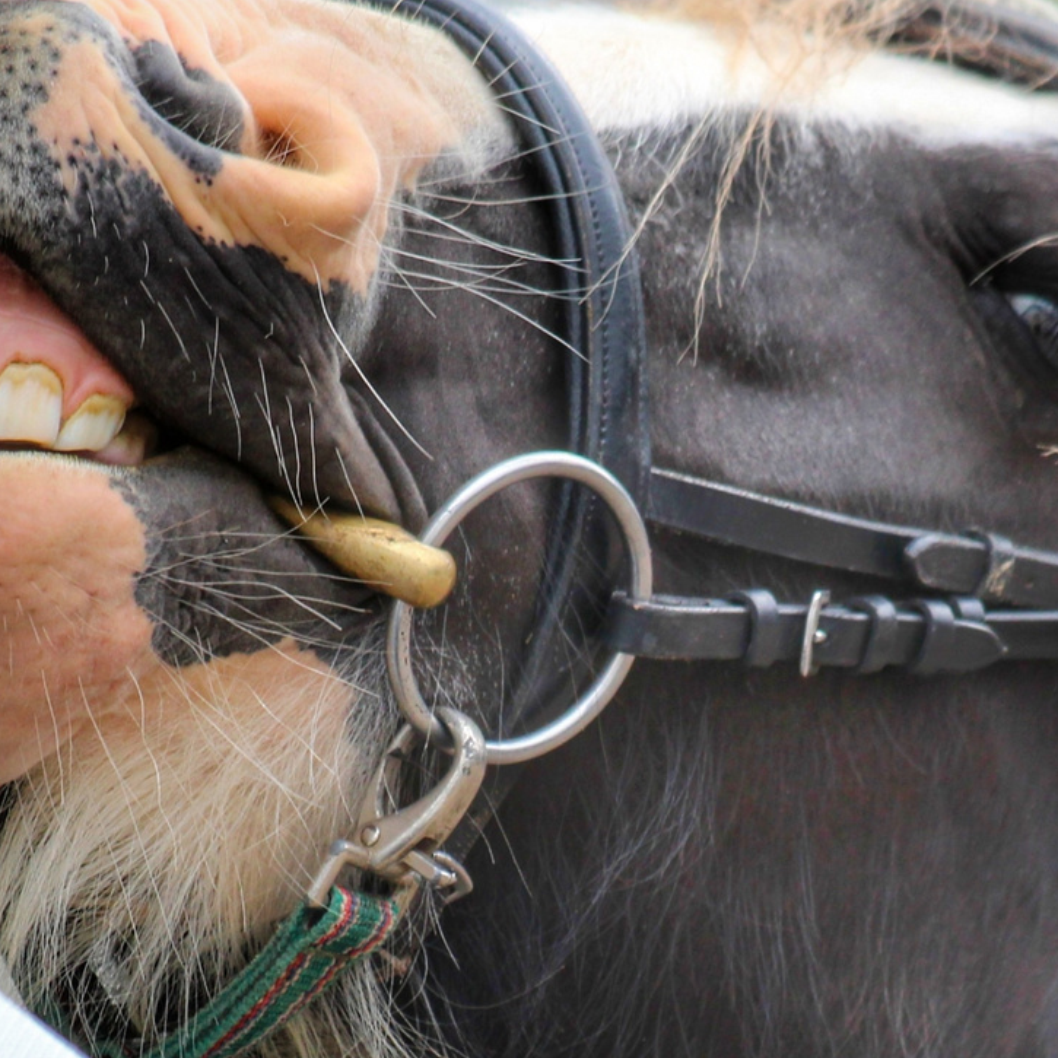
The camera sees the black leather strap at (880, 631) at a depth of 0.761m.
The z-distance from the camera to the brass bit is 0.676m.
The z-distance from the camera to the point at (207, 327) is 0.658m.
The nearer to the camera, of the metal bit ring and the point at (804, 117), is the metal bit ring.
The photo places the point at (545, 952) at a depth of 0.744m.
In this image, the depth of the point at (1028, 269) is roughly 0.796m.
